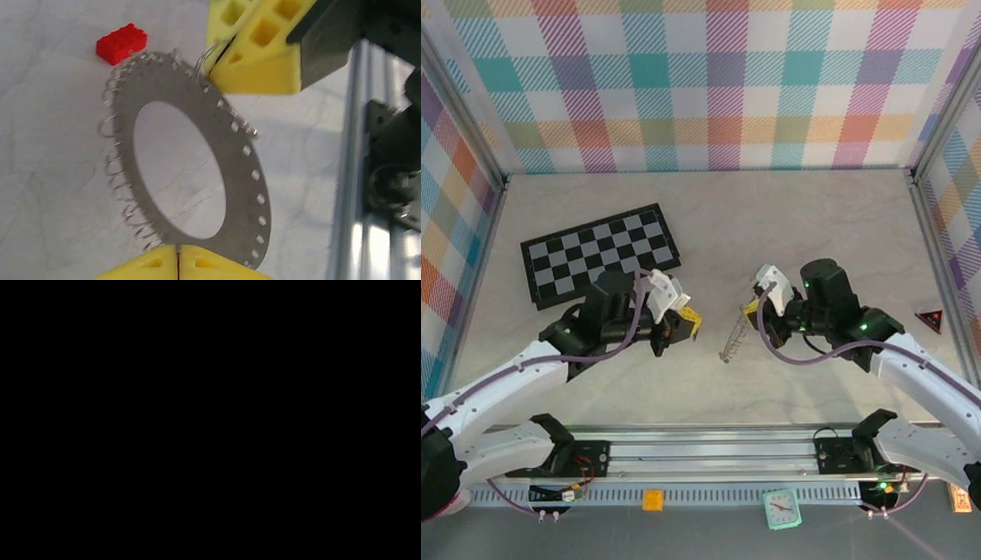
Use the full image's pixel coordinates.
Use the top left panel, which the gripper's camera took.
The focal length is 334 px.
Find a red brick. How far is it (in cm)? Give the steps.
Location: (123, 42)
Edge pixels: (99, 57), (143, 30)
Size in the image = √((143 - 99)² + (57 - 30)²) = 52 px
Real size ≈ 6.8 cm
Depth = focal length · real size / size in the image = 334 · 6.8 / 52 = 43.7 cm
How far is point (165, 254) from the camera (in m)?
0.084
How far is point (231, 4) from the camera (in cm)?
14.4
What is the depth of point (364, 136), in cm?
43.5
